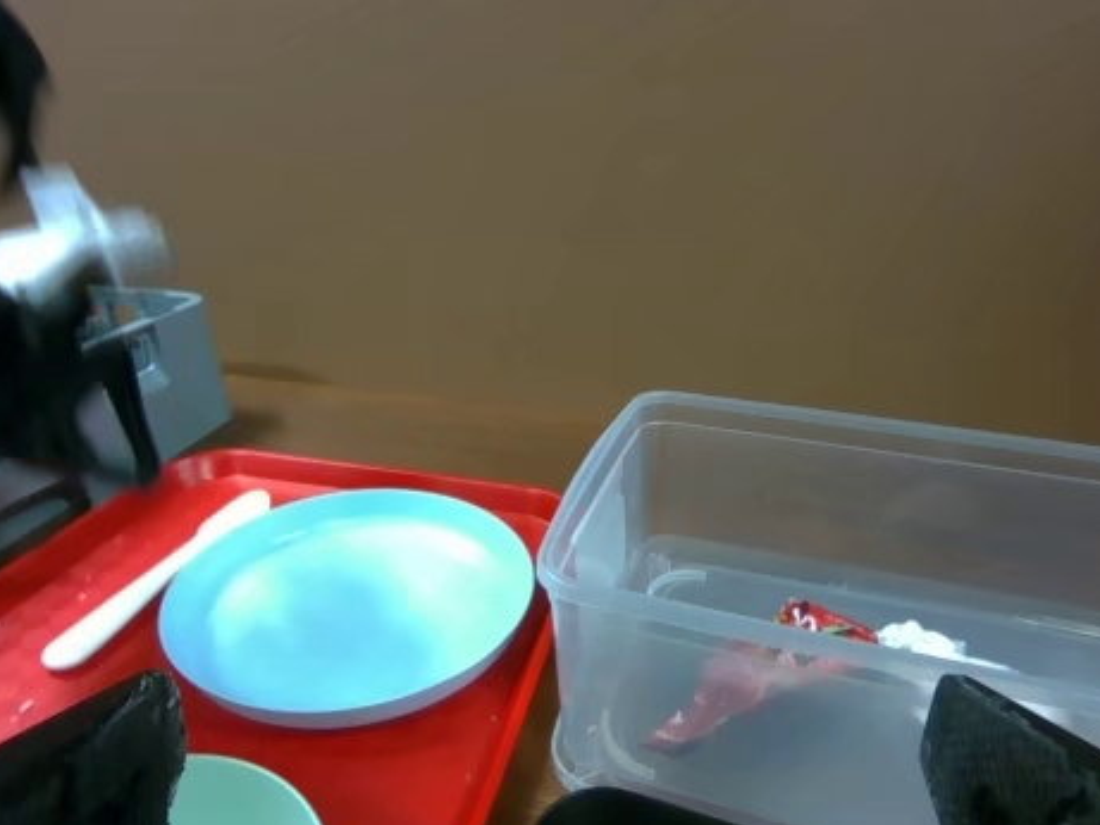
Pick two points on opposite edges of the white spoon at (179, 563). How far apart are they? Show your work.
Real span: about 15.4 cm
Edges: (47, 667), (267, 494)
Apparent span = sqrt((267 - 47)^2 + (667 - 494)^2) = 280 px
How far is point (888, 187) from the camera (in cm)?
51.3
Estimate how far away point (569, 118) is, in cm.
55.2
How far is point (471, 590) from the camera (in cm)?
40.8
